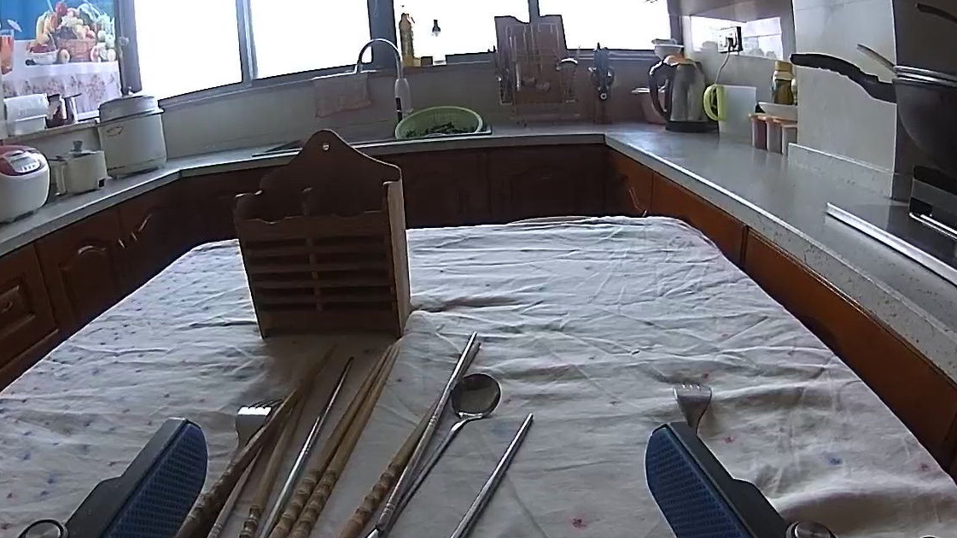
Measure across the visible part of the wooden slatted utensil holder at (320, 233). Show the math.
True span ≈ 19.1 cm
Opposite edges: (314, 134), (326, 332)
Apparent span = √((326 - 314)² + (332 - 134)²) = 198 px
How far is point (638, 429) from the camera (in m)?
0.311
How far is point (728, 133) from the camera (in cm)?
127.0
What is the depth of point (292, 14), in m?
2.185
